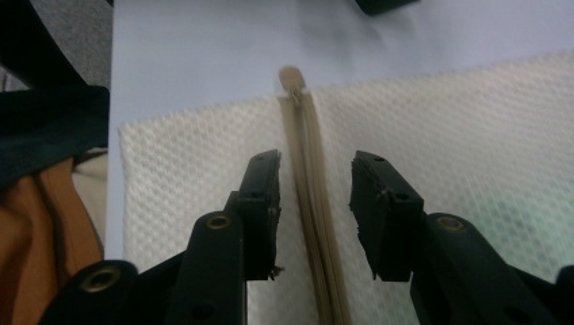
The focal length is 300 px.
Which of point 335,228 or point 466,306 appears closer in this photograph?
point 466,306

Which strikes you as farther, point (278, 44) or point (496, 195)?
point (278, 44)

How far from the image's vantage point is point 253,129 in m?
0.137

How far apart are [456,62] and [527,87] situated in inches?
1.31

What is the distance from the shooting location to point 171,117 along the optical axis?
0.135 m

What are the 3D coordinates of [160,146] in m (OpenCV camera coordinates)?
(-0.057, -0.007, 0.133)

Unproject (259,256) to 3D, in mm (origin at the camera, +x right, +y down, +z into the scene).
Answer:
(-7, 24, 76)

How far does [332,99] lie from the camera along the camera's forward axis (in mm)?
144

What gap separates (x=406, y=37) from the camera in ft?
0.512

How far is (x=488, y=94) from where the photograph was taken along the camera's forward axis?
0.461ft

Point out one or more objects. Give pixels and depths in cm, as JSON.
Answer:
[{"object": "zipper strip", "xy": [313, 203], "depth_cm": 12.7}]

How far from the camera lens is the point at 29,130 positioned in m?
0.263

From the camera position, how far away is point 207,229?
67 millimetres

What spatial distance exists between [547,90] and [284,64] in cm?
12.6

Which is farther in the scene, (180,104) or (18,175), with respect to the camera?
(18,175)

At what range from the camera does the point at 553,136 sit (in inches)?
5.21

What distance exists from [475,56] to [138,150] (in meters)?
0.174

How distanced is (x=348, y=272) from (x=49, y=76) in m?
0.355
